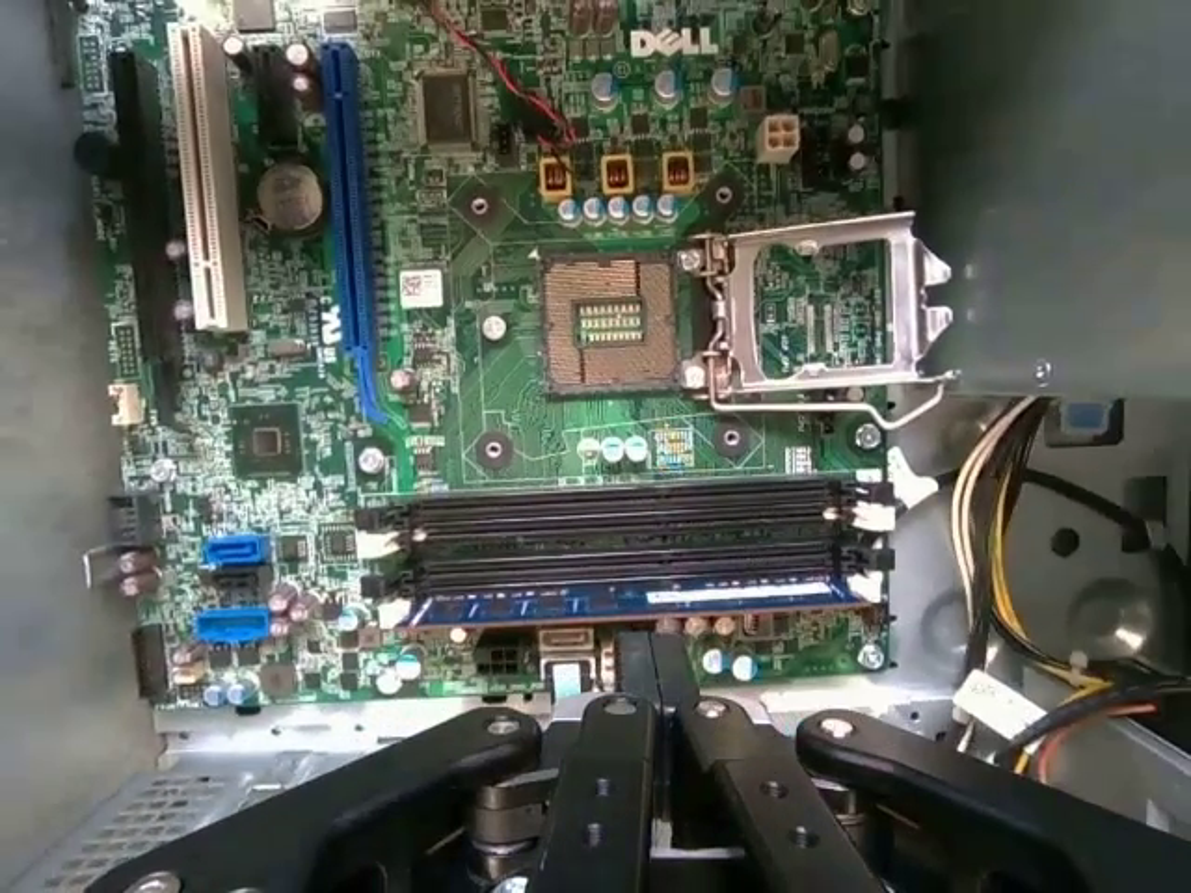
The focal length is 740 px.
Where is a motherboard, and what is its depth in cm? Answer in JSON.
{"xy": [486, 382], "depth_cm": 23.0}
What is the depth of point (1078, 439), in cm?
24.2
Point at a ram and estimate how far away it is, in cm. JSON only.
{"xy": [624, 599], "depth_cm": 21.8}
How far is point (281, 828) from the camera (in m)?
0.084
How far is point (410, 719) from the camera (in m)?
0.245
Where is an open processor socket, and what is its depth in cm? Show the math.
Position in the image: (605, 322)
Edge pixels: (607, 258), (611, 392)
Apparent size = sqrt((611 - 607)^2 + (392 - 258)^2) = 134 px
Actual size: about 4.1 cm
Distance = focal length * actual size / apparent size = 740 * 4.1 / 134 = 22.6 cm
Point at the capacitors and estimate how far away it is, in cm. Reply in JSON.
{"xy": [717, 663], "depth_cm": 23.0}
